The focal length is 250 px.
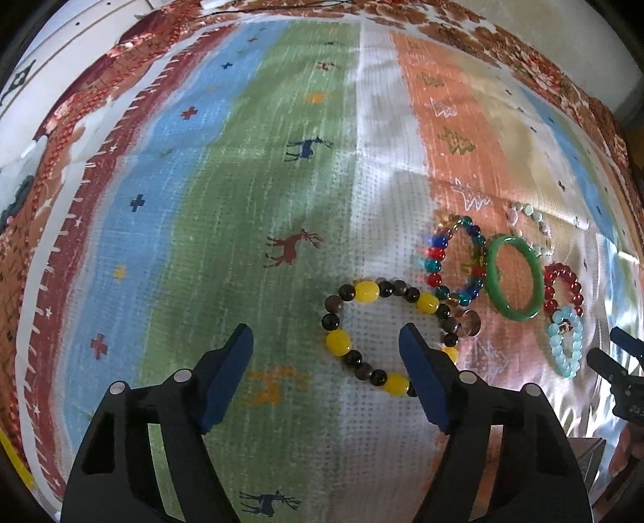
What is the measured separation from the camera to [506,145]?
0.699 feet

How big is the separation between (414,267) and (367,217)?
45 mm

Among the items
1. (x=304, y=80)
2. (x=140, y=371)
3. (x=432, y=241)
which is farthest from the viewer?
(x=304, y=80)

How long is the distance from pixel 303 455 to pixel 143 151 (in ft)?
0.902

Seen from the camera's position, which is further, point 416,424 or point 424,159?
point 424,159

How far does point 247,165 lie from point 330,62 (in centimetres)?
20.0

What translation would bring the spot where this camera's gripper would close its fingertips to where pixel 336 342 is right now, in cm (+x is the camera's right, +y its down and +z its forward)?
(0.5, 0.5, -0.6)

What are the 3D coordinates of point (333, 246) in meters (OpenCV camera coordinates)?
(0.004, -0.012, 0.151)

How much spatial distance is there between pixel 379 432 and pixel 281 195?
0.161 m

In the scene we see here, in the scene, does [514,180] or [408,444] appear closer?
[408,444]

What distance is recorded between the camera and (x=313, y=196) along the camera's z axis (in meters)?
0.162

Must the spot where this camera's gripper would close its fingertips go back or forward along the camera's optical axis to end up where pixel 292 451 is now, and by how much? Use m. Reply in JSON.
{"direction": "back", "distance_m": 0.025}

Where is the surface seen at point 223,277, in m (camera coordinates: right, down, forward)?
(-0.062, 0.007, 0.139)

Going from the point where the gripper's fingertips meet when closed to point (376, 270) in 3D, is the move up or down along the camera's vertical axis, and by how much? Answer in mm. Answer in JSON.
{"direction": "up", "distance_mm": 32}

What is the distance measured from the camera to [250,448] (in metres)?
0.104

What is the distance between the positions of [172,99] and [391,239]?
11.24 inches

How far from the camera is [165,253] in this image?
140 millimetres

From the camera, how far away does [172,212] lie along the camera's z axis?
0.151 metres

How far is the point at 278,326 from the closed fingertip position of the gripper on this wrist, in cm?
2.6

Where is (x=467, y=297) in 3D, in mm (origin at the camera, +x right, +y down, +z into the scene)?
(95, 22, 146)

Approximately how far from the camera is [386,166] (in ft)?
0.582

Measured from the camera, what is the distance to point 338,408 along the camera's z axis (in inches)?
4.65

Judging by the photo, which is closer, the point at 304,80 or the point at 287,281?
the point at 287,281

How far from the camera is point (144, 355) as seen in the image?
0.378 feet

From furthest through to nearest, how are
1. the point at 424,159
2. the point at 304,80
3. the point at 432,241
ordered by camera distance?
the point at 304,80, the point at 424,159, the point at 432,241

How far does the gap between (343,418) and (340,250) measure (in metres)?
0.098

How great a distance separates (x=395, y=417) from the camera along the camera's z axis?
0.390ft
